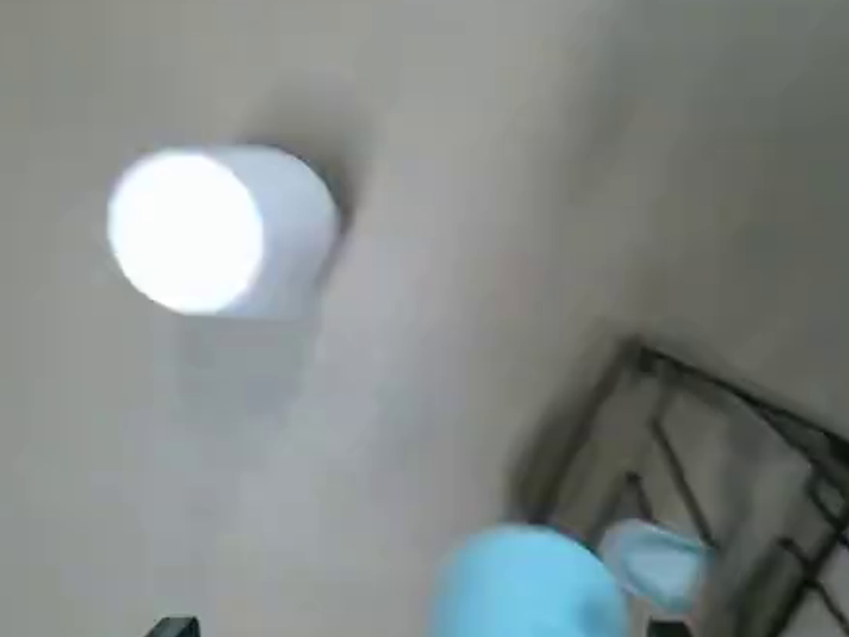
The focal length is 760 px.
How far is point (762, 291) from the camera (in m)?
0.34
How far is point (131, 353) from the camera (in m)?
0.36
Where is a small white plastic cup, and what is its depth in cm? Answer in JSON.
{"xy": [217, 230], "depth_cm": 26.7}
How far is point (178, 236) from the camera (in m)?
0.27
